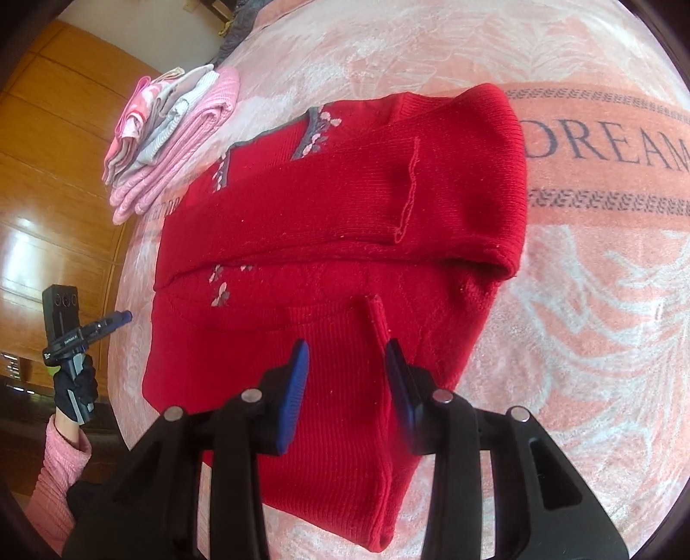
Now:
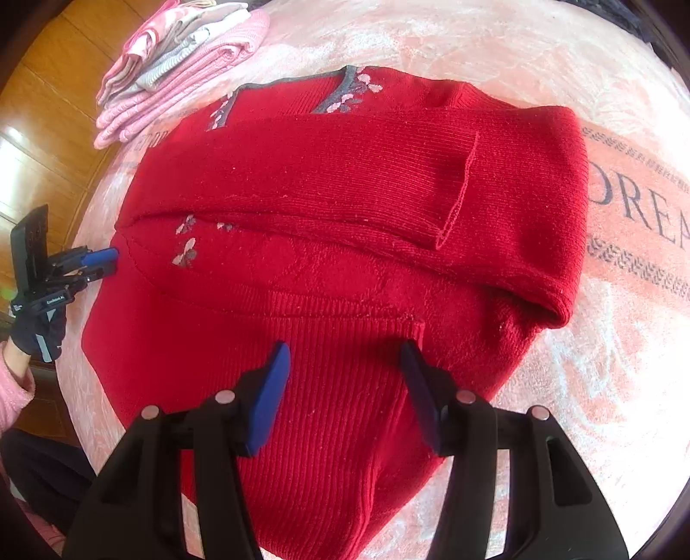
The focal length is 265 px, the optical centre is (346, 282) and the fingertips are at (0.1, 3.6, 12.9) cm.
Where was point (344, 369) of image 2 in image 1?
[349, 352]
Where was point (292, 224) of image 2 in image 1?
[294, 253]
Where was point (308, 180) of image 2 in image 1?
[298, 216]
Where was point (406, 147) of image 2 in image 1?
[363, 169]
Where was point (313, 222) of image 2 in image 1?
[308, 248]
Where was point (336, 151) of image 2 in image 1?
[314, 188]
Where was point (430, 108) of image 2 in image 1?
[377, 128]
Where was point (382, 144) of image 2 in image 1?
[346, 173]
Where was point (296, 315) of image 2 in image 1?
[308, 321]
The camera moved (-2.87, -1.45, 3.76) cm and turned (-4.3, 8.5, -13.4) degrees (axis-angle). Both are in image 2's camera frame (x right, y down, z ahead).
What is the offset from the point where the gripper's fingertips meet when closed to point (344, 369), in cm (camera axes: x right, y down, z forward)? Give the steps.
In image 1: (349, 352)
Lens distortion: small
Corrected for the turn = (349, 352) rotated by (4.3, -8.5, 13.4) degrees = (296, 326)
Parallax in x = 296 − 344 = -48 px
Pixels from centre = 296 − 346 = -50 px
Depth = (focal length × move right − pixels from centre × move ahead) / parallax = (265 × (-2.87) − (-50) × 3.76) / (-48) = (-760.55 − (-188)) / (-48) = -572.55 / (-48) = 11.9 cm
Right of the camera = (x − centre x) × depth / focal length = (344 − 346) × 11.9 / 265 = -0.1 cm
Down from the camera = (y − centre y) × depth / focal length = (369 − 282) × 11.9 / 265 = 3.9 cm
From the fingertips = (right, down, depth) − fingertips = (-0.1, 3.9, 11.9) − (0.1, 3.6, 12.9) = (-0.2, 0.3, -1.0) cm
Is that point where the fingertips would close? yes
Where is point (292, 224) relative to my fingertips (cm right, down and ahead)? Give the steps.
In image 1: (294, 253)
Lens distortion: small
Corrected for the turn = (294, 253) rotated by (4.3, -8.5, 13.4) degrees = (262, 215)
Parallax in x = 262 − 292 = -30 px
Pixels from centre = 262 − 346 = -84 px
Depth = (focal length × move right − pixels from centre × move ahead) / parallax = (265 × (-2.87) − (-84) × 3.76) / (-30) = (-760.55 − (-315.84)) / (-30) = -444.71 / (-30) = 14.8 cm
Right of the camera ≈ -3.1 cm
Down from the camera ≈ -3.4 cm
From the fingertips = (right, down, depth) − fingertips = (-3.1, -3.4, 14.8) − (0.1, 3.6, 12.9) = (-3.2, -7.0, 1.9) cm
Is that point where the fingertips would close? no
